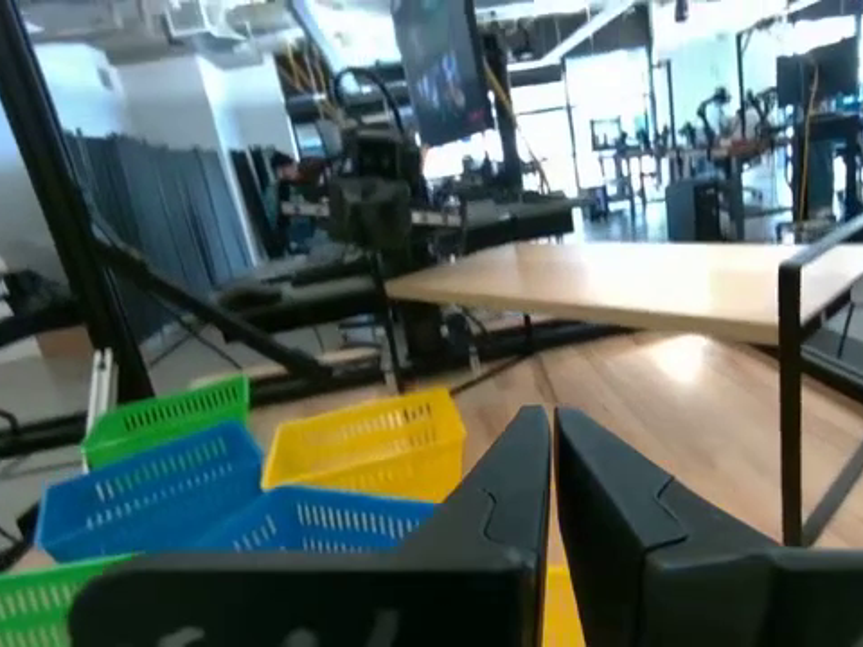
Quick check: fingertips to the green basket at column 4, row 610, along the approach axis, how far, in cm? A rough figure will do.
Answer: 17 cm
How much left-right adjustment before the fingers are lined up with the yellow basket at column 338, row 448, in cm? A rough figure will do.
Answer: Left 16 cm
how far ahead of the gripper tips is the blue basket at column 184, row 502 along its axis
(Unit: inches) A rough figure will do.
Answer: 10 in
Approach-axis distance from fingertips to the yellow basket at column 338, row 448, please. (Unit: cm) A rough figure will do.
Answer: 35 cm
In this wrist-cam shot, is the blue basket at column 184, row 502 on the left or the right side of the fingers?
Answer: Left
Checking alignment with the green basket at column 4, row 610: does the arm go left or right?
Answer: Left
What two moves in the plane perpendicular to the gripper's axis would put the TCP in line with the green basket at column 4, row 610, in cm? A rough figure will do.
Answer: Left 31 cm and down 23 cm
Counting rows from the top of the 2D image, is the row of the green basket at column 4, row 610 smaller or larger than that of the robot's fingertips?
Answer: Larger
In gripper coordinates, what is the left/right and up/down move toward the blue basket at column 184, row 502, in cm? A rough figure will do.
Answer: Left 25 cm and down 22 cm
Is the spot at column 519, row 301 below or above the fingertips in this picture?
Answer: Above
